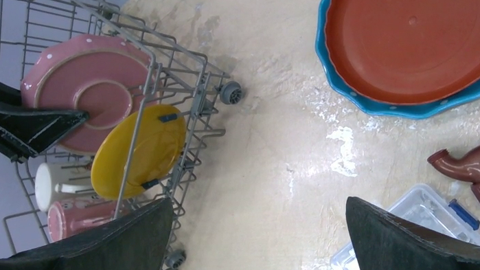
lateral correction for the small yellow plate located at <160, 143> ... Left.
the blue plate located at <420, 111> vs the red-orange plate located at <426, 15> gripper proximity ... The blue plate.
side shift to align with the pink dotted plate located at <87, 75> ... 0.227 metres to the left.
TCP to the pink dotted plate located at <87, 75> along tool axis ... 0.259 metres.
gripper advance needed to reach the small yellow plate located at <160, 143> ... 0.197 metres.
